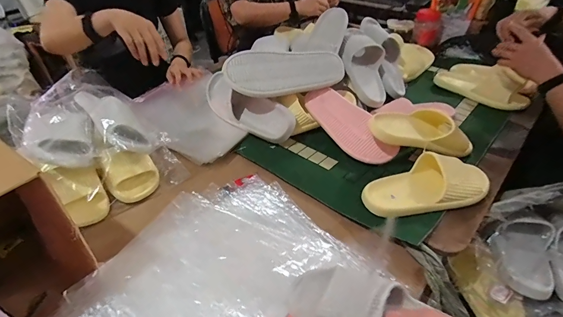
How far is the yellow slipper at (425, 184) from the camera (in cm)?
62.1
